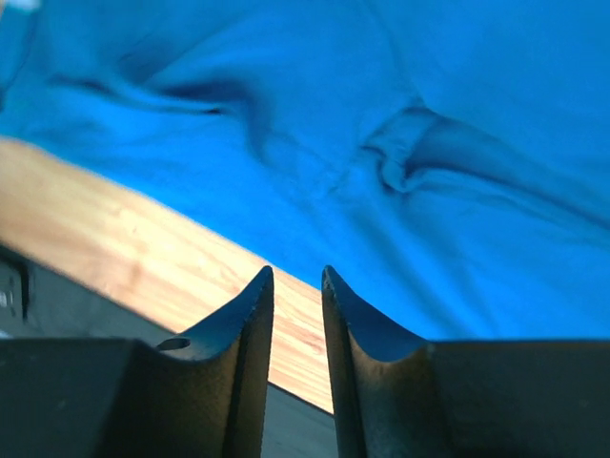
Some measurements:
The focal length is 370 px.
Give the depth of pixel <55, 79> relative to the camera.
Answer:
Pixel <55, 79> has a depth from the camera of 22.7 centimeters.
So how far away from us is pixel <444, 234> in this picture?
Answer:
The distance between the camera and pixel <444, 234> comes out to 20.2 centimeters.
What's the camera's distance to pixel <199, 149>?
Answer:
The distance from the camera to pixel <199, 149> is 22.3 centimeters.
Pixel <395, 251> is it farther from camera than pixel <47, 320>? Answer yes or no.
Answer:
No
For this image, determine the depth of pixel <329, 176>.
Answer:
Along the camera's viewing axis, pixel <329, 176> is 20.5 centimeters out.
